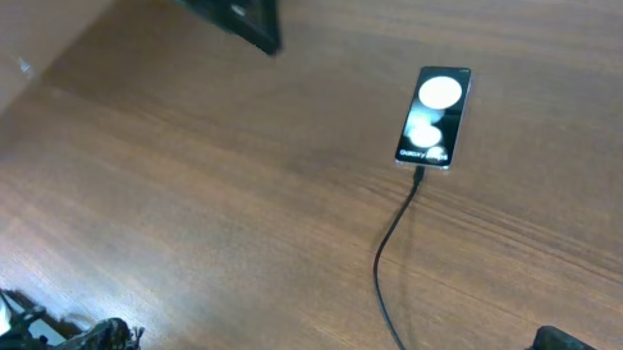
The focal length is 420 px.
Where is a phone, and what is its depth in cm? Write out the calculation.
Pixel: (430, 130)
Opposite edges: (409, 108), (460, 122)
Size in pixels = sqrt((460 - 409)^2 + (122 - 108)^2) = 53 px
Physical size ≈ 7.0 cm
Distance = focal length * physical size / size in pixels = 420 * 7.0 / 53 = 55.5 cm
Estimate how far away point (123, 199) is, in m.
0.616
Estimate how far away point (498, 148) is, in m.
0.508
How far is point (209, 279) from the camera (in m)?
0.513
